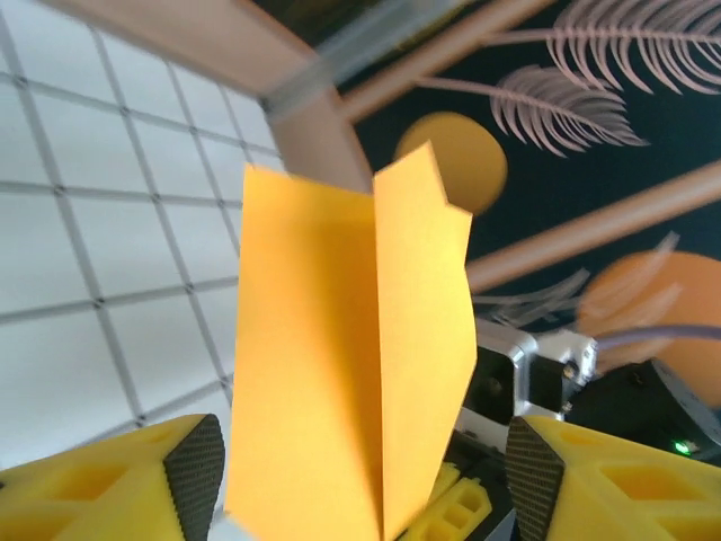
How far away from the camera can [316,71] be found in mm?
769

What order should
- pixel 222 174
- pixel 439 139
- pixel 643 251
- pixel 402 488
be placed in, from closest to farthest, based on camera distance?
1. pixel 402 488
2. pixel 222 174
3. pixel 643 251
4. pixel 439 139

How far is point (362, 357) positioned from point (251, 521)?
5.5 centimetres

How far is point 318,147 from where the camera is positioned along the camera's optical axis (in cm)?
80.3

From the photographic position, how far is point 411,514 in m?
0.175

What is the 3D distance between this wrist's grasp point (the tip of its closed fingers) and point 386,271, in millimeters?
47

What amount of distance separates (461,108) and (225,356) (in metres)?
0.524

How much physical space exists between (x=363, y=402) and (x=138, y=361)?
0.295 m

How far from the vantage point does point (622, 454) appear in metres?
0.071

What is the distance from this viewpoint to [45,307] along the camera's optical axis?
0.320 m

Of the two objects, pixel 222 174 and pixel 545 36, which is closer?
pixel 222 174

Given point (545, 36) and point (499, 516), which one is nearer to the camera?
point (499, 516)

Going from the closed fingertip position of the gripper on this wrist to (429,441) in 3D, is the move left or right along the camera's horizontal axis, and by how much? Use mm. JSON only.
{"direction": "right", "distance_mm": 25}

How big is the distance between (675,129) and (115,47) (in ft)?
2.335

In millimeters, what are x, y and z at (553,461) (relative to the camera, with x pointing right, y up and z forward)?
(34, -33, 77)

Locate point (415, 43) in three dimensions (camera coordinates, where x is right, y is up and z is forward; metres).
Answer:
(0.093, 0.377, 0.728)

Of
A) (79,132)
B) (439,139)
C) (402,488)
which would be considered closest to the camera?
(402,488)

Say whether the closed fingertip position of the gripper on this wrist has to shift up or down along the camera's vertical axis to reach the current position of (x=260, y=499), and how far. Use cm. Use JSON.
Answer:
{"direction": "down", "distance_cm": 2.9}

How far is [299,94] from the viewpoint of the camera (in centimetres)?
79.6

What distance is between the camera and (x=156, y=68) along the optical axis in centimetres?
53.5

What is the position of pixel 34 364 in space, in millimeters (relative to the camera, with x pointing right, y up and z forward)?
(-220, -62, 299)

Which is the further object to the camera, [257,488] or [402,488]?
[402,488]

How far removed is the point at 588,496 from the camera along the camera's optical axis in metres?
0.067

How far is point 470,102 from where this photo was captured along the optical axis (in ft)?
2.309

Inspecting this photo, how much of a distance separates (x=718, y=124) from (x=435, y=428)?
0.660m

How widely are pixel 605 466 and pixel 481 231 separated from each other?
0.669 meters

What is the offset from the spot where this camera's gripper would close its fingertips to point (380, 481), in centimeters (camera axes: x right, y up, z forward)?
(0.6, -3.7, 5.8)
